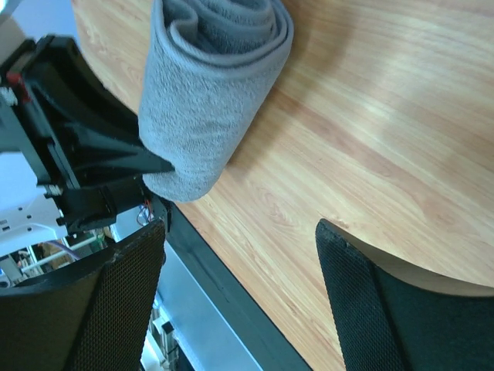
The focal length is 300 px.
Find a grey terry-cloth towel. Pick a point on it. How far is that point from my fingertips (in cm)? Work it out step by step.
Where the fingertips would meet: at (241, 225), depth ≈ 14.9 cm
Grey terry-cloth towel: at (218, 54), depth ≈ 17.3 cm
Ahead = object depth - fingertip depth = 17.3 - 14.9 = 2.4 cm
Right of the fingertips ≈ -1.3 cm
Down from the fingertips ≈ -9.6 cm
Distance = √(ahead² + right² + down²) = √(2.4² + (-1.3)² + (-9.6)²) = 10.0 cm
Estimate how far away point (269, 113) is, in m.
0.242
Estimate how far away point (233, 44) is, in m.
0.170
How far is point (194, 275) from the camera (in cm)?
51.9
